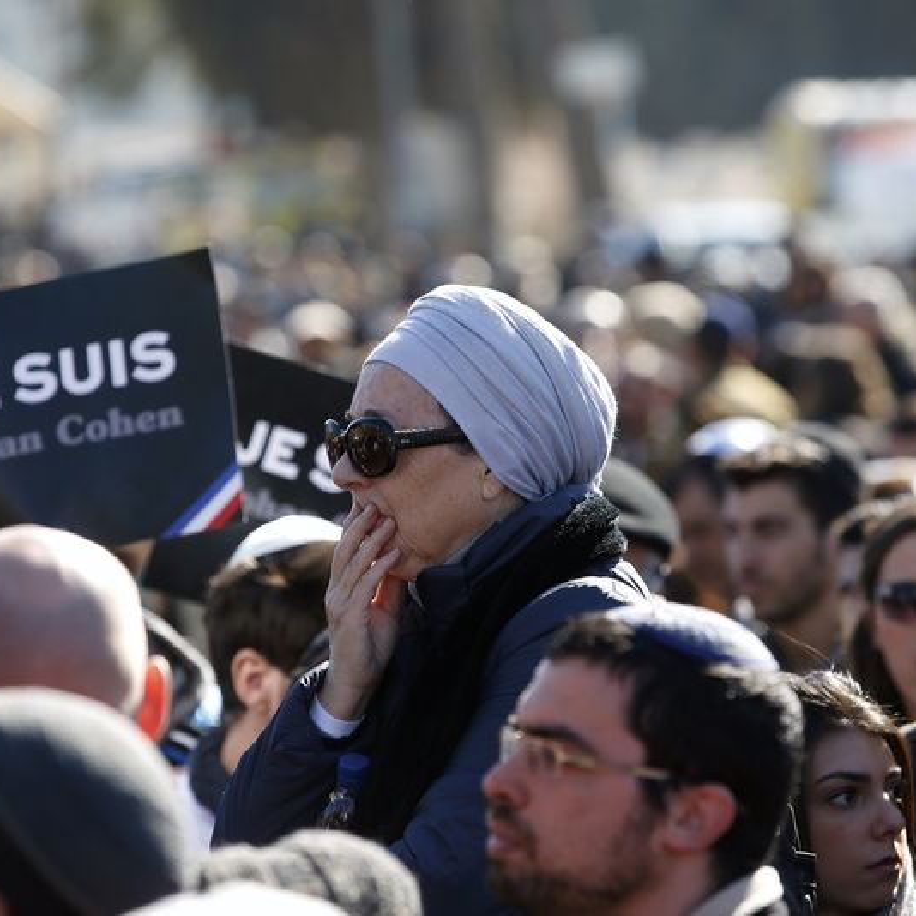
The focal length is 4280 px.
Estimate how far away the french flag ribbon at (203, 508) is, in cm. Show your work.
Edges: (238, 463), (164, 537)
Physical span ≈ 23.1 cm
Apparent span = √((238 − 164)² + (537 − 463)²) = 105 px
Depth = focal length × physical span / apparent span = 4280 × 23.1 / 105 = 941.6 cm
